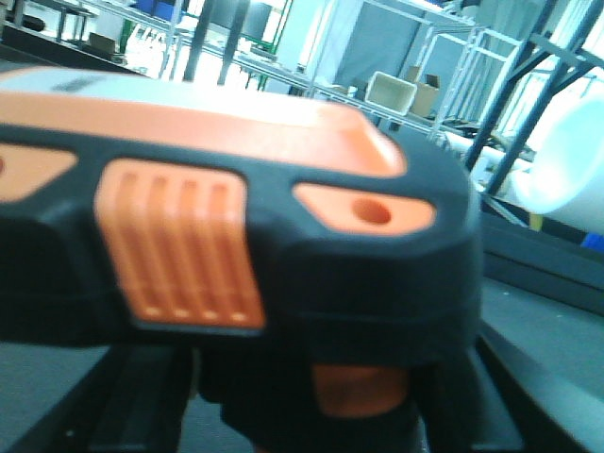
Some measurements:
1. Tell me the distance from the camera to the surface at (227,91). Use cm. Return JSON.
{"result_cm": 9.4}
2. Camera distance of the surface at (364,151)? Use cm. Return JSON.
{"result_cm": 7.3}
3. Guess how far the surface at (194,319) is from the lens. Use cm. Return JSON.
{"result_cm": 6.5}
4. what's the real distance the surface at (227,91) to the surface at (364,151)
Use cm. Return JSON.
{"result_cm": 3.6}
5. how far away is the surface at (336,159) from the camera in this shot
Use cm. Return JSON.
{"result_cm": 7.0}
6. Distance of the surface at (451,191) from the lens? Use cm. Return JSON.
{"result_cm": 6.5}
